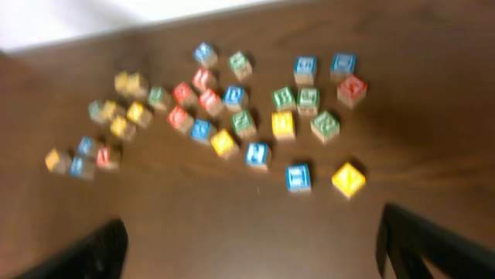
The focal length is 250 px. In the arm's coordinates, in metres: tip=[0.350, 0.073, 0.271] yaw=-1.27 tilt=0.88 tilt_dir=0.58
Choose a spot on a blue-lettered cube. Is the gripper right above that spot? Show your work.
Blue-lettered cube: pixel (305, 69)
Spot straight below the gripper: (309, 242)
Gap right in the picture ≈ 0.018 m
Gap up in the picture ≈ 0.248 m
Picture right, in the arm's axes = (cos(yaw), sin(yaw)) = (cos(-1.27), sin(-1.27)) = (0.296, -0.955)
Picture up, in the arm's axes = (-sin(yaw), cos(yaw)) = (0.955, 0.296)
Move = gap right · picture right + gap up · picture up = 0.018 · (0.296, -0.955) + 0.248 · (0.955, 0.296) = (0.242, 0.056) m
Target = tip + move = (0.350, 0.073) + (0.242, 0.056) = (0.592, 0.129) m
Length of the move = √(0.242² + 0.056²) = 0.248 m
Lined up (within 0.02 m)? 0.248 ≥ 0.02, so no
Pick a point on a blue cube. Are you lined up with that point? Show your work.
Blue cube: pixel (296, 171)
Spot straight below the gripper: (309, 242)
Gap right in the picture ≈ -0.007 m
Gap up in the picture ≈ 0.089 m
Picture right, in the arm's axes = (cos(yaw), sin(yaw)) = (cos(-1.27), sin(-1.27)) = (0.296, -0.955)
Picture up, in the arm's axes = (-sin(yaw), cos(yaw)) = (0.955, 0.296)
Move = gap right · picture right + gap up · picture up = -0.007 · (0.296, -0.955) + 0.089 · (0.955, 0.296) = (0.083, 0.033) m
Target = tip + move = (0.350, 0.073) + (0.083, 0.033) = (0.433, 0.106) m
Length of the move = √(0.083² + 0.033²) = 0.089 m
Lined up (within 0.02 m)? 0.089 ≥ 0.02, so no
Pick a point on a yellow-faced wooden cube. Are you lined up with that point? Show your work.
Yellow-faced wooden cube: pixel (282, 121)
Spot straight below the gripper: (309, 242)
Gap right in the picture ≈ -0.022 m
Gap up in the picture ≈ 0.166 m
Picture right, in the arm's axes = (cos(yaw), sin(yaw)) = (cos(-1.27), sin(-1.27)) = (0.296, -0.955)
Picture up, in the arm's axes = (-sin(yaw), cos(yaw)) = (0.955, 0.296)
Move = gap right · picture right + gap up · picture up = -0.022 · (0.296, -0.955) + 0.166 · (0.955, 0.296) = (0.152, 0.070) m
Target = tip + move = (0.350, 0.073) + (0.152, 0.070) = (0.502, 0.143) m
Length of the move = √(0.152² + 0.070²) = 0.167 m
Lined up (within 0.02 m)? 0.167 ≥ 0.02, so no
